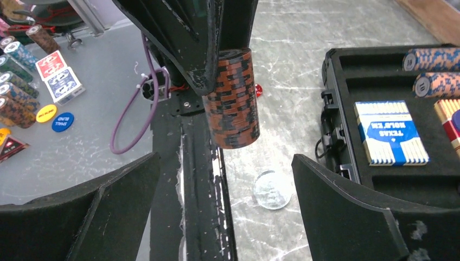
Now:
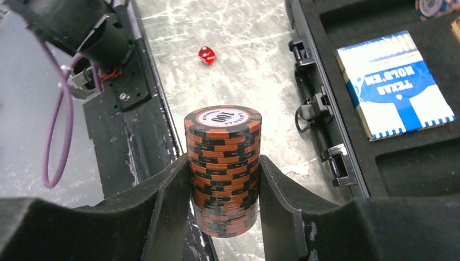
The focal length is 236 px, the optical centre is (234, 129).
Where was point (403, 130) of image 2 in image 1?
[393, 161]
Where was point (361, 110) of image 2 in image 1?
[366, 143]
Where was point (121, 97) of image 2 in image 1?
[185, 104]
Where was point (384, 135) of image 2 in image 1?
[380, 162]
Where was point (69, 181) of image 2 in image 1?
[126, 157]
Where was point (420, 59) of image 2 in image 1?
[410, 120]
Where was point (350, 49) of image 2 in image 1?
[364, 104]
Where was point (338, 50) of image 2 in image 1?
[356, 103]
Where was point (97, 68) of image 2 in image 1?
[169, 81]
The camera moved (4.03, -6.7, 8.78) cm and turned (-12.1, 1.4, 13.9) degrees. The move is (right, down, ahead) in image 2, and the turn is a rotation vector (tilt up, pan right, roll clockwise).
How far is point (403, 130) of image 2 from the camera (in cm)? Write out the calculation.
Match in image 1: (393, 161)
Lens distortion: small
Corrected for the turn = (393, 161) rotated by (12.1, -1.4, -13.9) degrees = (383, 73)
Shift in y = 73 - 130 = -57 px
Pixels from centre = 73 - 129 = -56 px
Depth = (focal length * move down - pixels from centre * move ahead) / shift = (236 * (-6.7) - (-56) * 8.78) / (-57) = (-1581.2 - (-491.68)) / (-57) = -1089.52 / (-57) = 19.1 cm
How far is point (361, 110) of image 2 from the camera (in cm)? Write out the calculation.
Match in image 1: (366, 143)
Lens distortion: small
Corrected for the turn = (366, 143) rotated by (12.1, -1.4, -13.9) degrees = (355, 61)
Shift in y = 61 - 110 = -49 px
Pixels from centre = 61 - 129 = -68 px
Depth = (focal length * move down - pixels from centre * move ahead) / shift = (236 * (-6.7) - (-68) * 8.78) / (-49) = (-1581.2 - (-597.04)) / (-49) = -984.16 / (-49) = 20.1 cm
